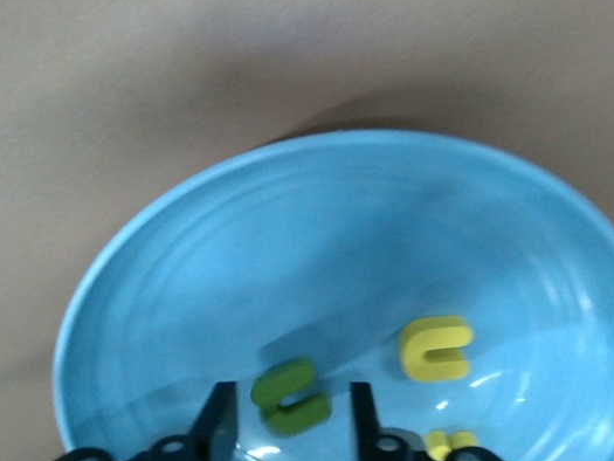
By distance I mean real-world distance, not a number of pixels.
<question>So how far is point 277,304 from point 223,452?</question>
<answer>around 4.8 cm</answer>
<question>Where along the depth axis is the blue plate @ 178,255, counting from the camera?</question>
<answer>around 14.1 cm</answer>
